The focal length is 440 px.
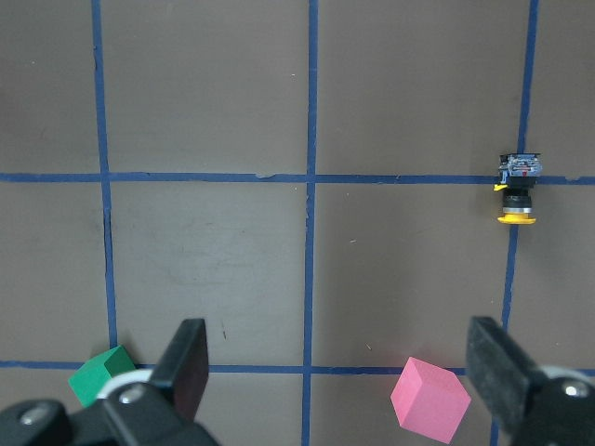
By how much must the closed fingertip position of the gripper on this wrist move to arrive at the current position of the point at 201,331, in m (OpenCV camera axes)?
(-0.044, -0.004, -0.023)

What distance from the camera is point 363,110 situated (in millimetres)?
488

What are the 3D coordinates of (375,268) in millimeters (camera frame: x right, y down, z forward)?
(83, 55, 516)

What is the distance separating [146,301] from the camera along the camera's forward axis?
1.720ft

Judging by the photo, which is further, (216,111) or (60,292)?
(60,292)

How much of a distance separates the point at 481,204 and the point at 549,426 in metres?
0.46

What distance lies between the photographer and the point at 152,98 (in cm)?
48.7

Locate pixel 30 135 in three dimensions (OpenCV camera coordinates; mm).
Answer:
(-313, -99, 494)

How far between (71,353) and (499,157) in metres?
0.56

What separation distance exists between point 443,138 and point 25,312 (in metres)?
0.54

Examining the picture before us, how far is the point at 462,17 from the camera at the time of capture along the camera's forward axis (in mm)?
472

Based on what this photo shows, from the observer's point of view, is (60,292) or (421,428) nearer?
(421,428)

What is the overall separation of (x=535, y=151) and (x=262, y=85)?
31.9 centimetres

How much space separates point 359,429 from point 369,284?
0.19 meters

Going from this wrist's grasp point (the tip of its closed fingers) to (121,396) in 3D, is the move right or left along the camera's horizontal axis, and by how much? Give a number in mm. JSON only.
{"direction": "left", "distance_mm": 52}

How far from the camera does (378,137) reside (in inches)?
19.39

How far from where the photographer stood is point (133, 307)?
0.53 meters

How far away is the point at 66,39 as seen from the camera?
0.48 m

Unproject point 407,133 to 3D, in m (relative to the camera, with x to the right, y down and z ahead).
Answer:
(0.116, -0.100, 0.491)

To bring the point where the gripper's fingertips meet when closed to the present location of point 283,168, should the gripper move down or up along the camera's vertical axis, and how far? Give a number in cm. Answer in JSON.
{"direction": "up", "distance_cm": 10.0}

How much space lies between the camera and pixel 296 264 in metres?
0.52

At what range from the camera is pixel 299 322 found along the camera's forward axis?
527 mm

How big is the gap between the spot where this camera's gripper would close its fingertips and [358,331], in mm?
385

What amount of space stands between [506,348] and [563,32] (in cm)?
48.6
